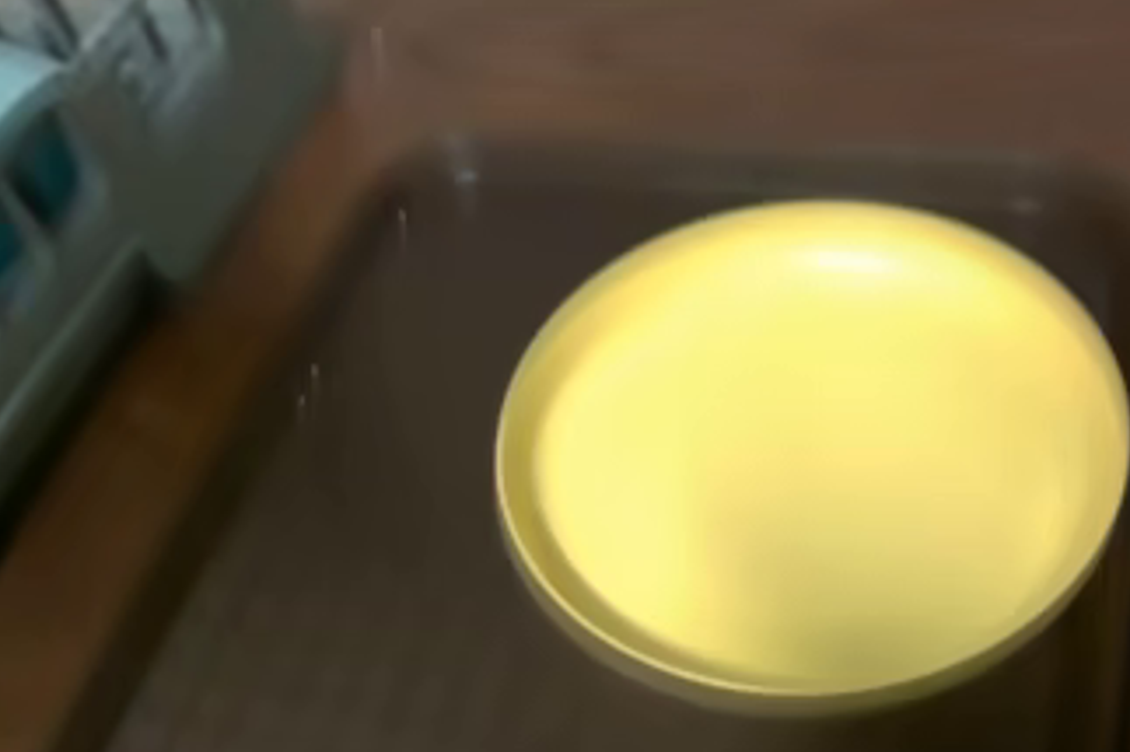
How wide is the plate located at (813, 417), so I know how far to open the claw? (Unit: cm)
18.3 cm.
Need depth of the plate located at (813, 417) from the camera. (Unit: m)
0.364 m.
